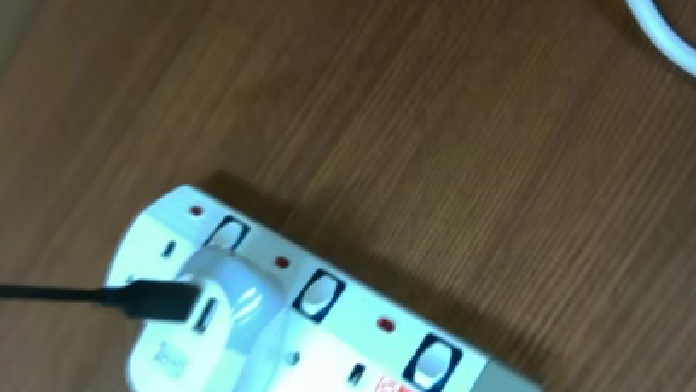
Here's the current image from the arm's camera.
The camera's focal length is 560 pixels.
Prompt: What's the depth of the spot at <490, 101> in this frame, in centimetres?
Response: 24.1

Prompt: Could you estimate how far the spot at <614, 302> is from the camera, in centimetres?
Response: 20.3

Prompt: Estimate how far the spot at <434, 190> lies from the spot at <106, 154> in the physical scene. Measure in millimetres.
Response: 195

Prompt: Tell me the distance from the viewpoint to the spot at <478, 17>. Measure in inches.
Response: 10.0

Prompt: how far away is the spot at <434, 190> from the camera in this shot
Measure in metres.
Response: 0.241

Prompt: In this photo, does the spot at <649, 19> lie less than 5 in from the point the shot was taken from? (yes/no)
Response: No

